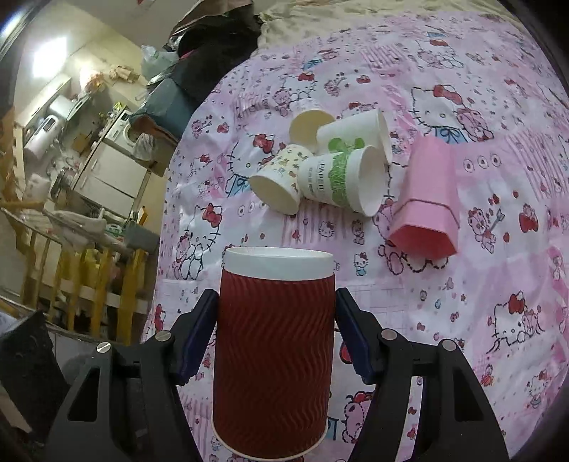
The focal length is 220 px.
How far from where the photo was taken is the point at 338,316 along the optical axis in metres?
0.103

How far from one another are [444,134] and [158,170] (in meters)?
1.178

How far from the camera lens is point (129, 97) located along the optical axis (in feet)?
6.428

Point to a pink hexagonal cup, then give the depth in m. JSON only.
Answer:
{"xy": [425, 199], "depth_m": 0.146}

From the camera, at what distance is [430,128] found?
212mm

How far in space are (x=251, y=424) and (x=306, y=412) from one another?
3.0 centimetres

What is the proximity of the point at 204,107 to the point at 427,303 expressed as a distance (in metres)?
0.571

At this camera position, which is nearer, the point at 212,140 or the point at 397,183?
the point at 397,183

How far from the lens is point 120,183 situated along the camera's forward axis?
2026mm

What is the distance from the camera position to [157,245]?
1482mm

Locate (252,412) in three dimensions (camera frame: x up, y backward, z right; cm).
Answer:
(-9.0, -8.5, -1.2)

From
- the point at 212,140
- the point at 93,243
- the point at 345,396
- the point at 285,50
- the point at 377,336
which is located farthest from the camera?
the point at 93,243

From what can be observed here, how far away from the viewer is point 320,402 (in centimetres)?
9.3

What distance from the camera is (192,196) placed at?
1.307 feet

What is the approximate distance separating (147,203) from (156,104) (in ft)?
6.285

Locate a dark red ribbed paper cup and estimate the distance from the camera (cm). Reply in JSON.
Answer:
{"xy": [276, 341], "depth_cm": 9.0}

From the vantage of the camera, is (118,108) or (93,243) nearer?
(93,243)

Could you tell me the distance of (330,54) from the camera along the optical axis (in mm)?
380

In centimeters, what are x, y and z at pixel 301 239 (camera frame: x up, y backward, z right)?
(-0.4, -26.2, 3.1)
